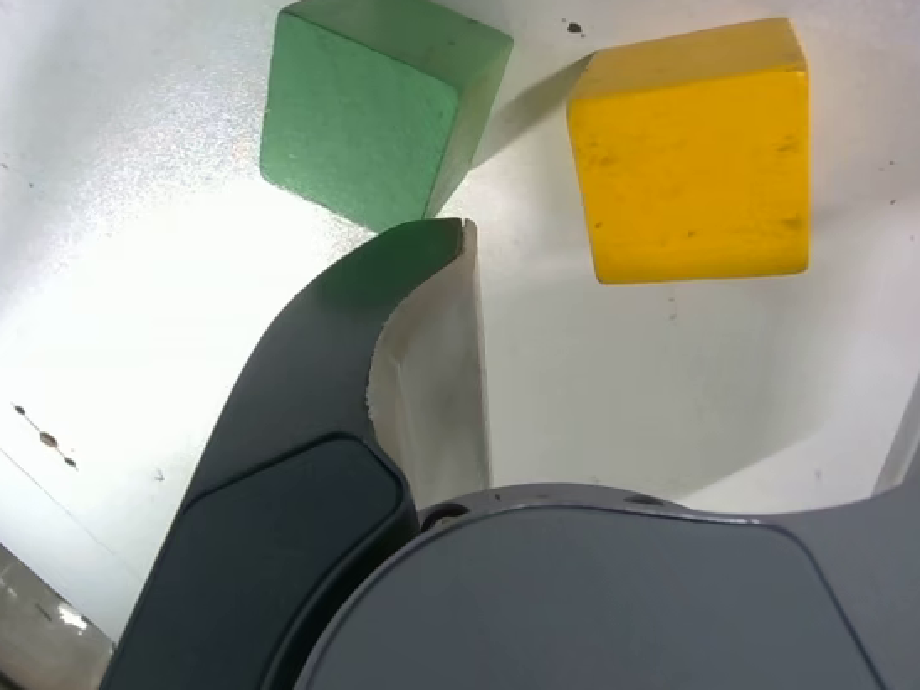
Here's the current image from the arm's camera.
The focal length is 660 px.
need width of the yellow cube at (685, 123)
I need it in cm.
Just about 3.8cm.

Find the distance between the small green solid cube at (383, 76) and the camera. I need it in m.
Estimated at 0.125m.

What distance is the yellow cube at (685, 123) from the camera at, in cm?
The yellow cube at (685, 123) sits about 11.1cm away.

